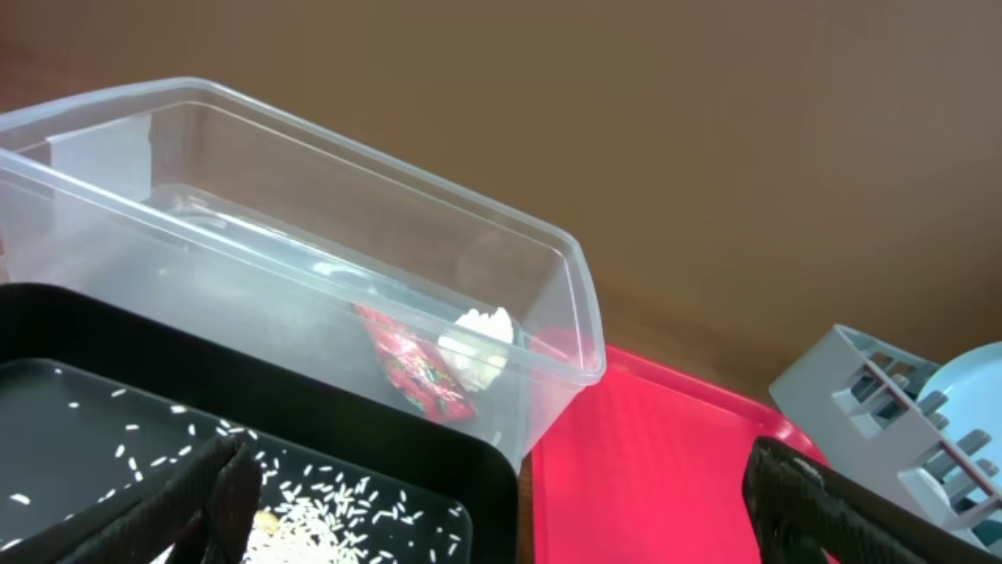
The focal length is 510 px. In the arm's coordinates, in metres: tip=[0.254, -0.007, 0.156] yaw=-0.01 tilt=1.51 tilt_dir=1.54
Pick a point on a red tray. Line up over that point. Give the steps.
Red tray: at (642, 451)
Spot straight below the gripper: below the image
Gap right in the image ≈ 0.190 m
Gap up in the image ≈ 0.209 m
Image right, in the arm's axes = (cos(yaw), sin(yaw)) = (cos(-0.01), sin(-0.01)) = (1.000, -0.010)
Image up, in the arm's axes = (-sin(yaw), cos(yaw)) = (0.010, 1.000)
Move = gap right × image right + gap up × image up = 0.190 × (1.000, -0.010) + 0.209 × (0.010, 1.000) = (0.192, 0.207) m
Target = tip + move = (0.254, -0.007) + (0.192, 0.207) = (0.446, 0.200) m
Length of the move = √(0.192² + 0.207²) = 0.282 m
Already lined up (within 0.02 m)? 0.282 ≥ 0.02, so no
